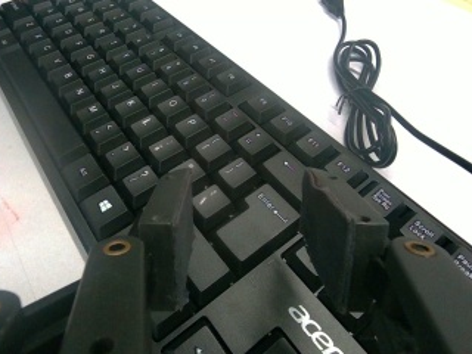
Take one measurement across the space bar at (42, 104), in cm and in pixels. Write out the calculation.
Actual size ≈ 1.6 cm
Opposite edges: (28, 114), (53, 98)
Size in the image = √((53 − 28)² + (114 − 98)²) = 30 px
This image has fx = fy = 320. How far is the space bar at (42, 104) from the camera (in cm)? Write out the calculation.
Depth = focal length × actual size ÷ size in the image = 320 × 1.6 ÷ 30 = 17.1 cm
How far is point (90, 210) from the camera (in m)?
0.141
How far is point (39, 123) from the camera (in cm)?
17.5
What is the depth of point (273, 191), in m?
0.143
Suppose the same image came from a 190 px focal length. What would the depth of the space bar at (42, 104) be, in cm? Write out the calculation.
Depth = focal length × actual size ÷ size in the image = 190 × 1.6 ÷ 30 = 10.1 cm
